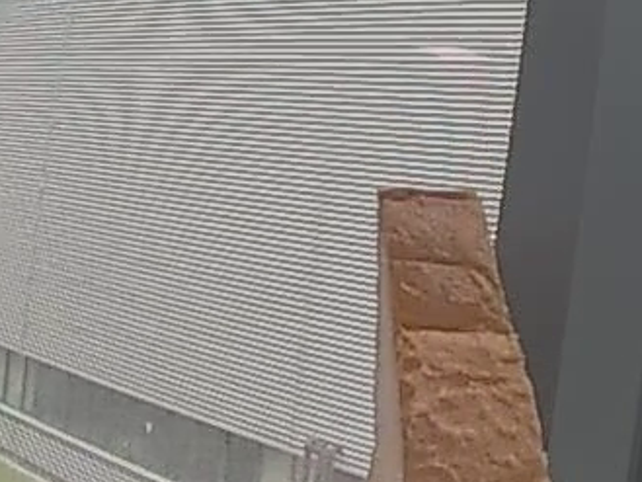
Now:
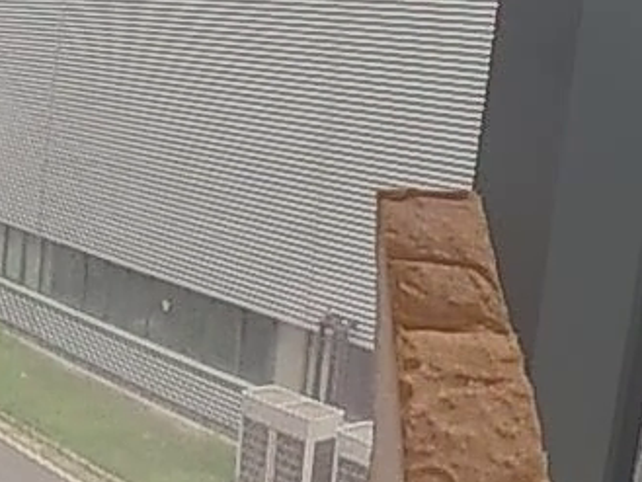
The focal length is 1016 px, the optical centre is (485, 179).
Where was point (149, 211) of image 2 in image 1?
[155, 335]
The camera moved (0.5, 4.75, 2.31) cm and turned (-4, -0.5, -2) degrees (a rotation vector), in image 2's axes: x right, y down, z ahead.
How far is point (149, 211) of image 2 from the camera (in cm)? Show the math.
Same point in image 1: (155, 335)
Lens distortion: too large to triangulate
Estimated depth ~ 104.7 cm
